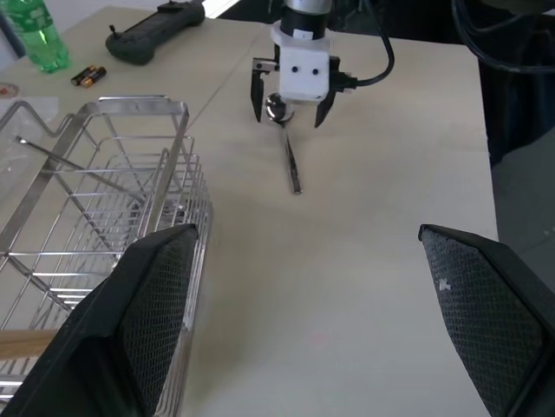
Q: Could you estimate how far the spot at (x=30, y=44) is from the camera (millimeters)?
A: About 537 mm.
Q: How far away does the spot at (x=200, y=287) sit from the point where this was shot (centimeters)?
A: About 30.8 cm.
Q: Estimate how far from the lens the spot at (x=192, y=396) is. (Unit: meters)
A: About 0.251 m.
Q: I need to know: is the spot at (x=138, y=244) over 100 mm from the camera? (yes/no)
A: No.
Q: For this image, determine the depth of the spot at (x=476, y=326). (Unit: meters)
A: About 0.075 m.
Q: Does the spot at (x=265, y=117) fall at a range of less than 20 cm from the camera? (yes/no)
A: No.
